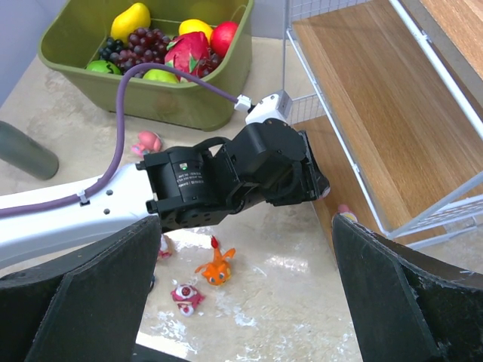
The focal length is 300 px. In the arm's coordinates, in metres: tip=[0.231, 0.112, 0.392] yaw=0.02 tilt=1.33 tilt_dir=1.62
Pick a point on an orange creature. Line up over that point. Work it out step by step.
Orange creature: pixel (216, 273)
Where the gripper would land: (276, 296)
Offset right in the picture ≈ -0.087 m
Offset up in the picture ≈ 0.030 m
Picture right, in the arm's axes = (cos(yaw), sin(yaw)) = (cos(0.02), sin(0.02)) = (1.000, 0.020)
Picture up, in the arm's axes = (-sin(yaw), cos(yaw)) = (-0.020, 1.000)
Move = offset right × picture right + offset up × picture up = -0.087 × (1.000, 0.020) + 0.030 × (-0.020, 1.000) = (-0.088, 0.028) m
Target = tip + move = (0.231, 0.112) + (-0.088, 0.028) = (0.143, 0.140) m
Length of the move = √((-0.088)² + 0.028²) = 0.092 m
Lined up to begin with (within 0.02 m)? 0.092 ≥ 0.02, so no
